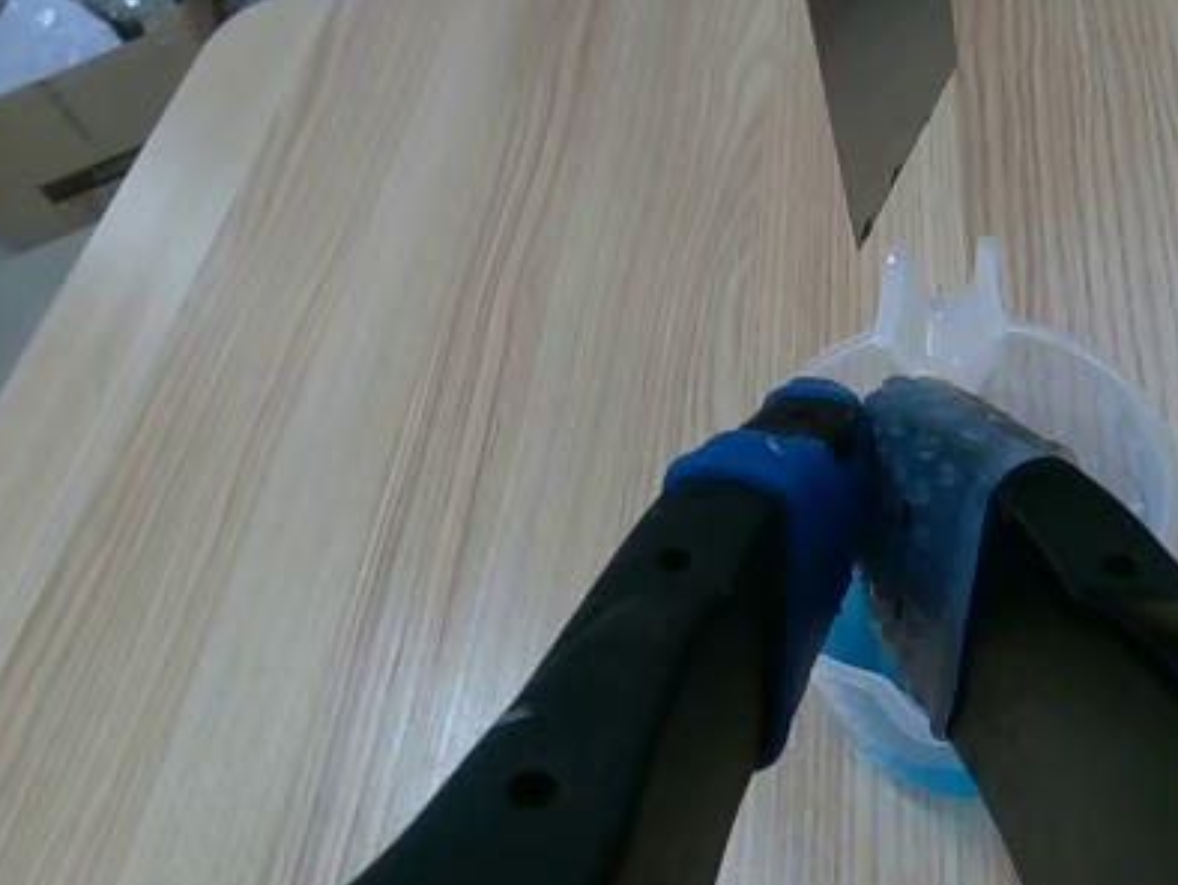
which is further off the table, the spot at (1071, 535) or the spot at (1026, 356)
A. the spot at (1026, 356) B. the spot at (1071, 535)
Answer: B.
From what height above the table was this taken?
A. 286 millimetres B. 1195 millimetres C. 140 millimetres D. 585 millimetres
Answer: A.
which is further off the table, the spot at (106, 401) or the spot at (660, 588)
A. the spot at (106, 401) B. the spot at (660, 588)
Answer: B.
